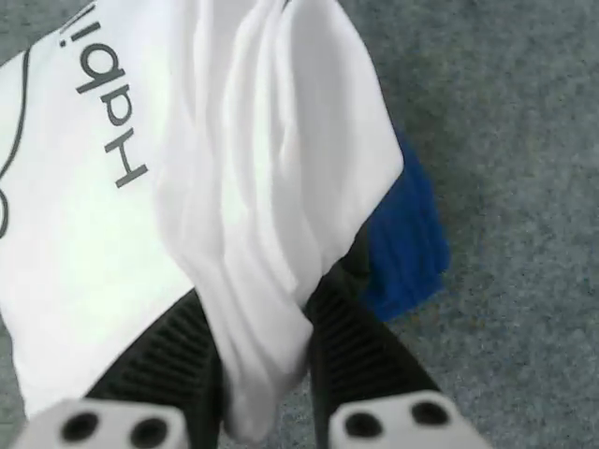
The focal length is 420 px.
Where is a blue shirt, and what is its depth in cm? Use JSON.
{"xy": [408, 244], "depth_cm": 19.7}
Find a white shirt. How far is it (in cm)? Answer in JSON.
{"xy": [234, 186], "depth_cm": 10.8}
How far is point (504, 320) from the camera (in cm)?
23.5
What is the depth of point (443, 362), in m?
0.238
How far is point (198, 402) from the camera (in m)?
0.082
